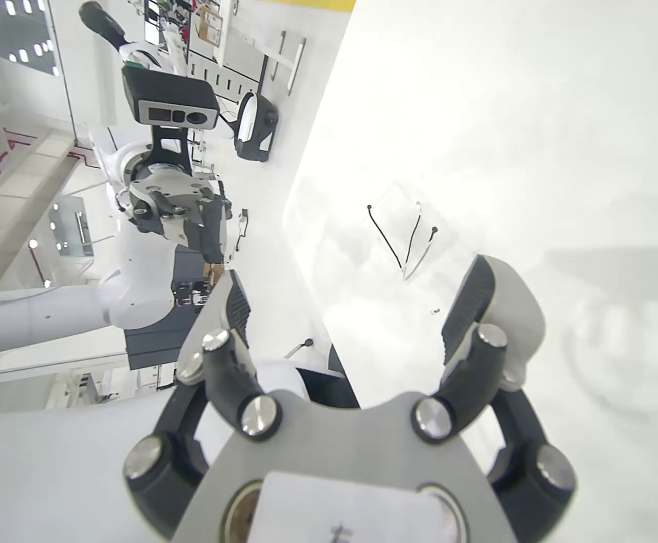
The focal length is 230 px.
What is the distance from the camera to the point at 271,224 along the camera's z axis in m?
2.673

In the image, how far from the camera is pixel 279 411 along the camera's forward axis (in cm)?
6.0

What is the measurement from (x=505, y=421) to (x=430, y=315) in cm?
19.7

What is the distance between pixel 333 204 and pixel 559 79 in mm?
327

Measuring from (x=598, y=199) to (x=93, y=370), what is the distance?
21.155 ft

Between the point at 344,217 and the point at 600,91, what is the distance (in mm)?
316

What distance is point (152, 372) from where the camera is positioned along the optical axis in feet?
14.506

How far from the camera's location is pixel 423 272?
0.903 feet

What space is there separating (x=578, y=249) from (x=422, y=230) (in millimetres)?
138

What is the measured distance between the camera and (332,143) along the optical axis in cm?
46.0

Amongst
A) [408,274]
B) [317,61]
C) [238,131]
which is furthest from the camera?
[238,131]

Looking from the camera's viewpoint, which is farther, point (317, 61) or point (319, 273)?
point (317, 61)

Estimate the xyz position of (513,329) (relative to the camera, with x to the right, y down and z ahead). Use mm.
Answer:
(54, 25, 75)

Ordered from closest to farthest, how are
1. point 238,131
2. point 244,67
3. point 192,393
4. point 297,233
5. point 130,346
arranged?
point 192,393 < point 297,233 < point 238,131 < point 244,67 < point 130,346

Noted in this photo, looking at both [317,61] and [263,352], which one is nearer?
[317,61]

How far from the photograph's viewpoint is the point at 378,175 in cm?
35.1

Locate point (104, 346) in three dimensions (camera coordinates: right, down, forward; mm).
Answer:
(-4395, 1661, 4114)

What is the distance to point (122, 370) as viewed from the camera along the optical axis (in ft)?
14.058

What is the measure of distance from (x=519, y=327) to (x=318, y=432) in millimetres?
69

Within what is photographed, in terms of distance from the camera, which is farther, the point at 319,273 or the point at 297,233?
the point at 297,233

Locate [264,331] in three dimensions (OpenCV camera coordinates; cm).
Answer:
(-98.7, 91.3, 266.8)

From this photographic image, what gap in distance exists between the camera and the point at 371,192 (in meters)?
0.360

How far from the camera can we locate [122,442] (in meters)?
0.273
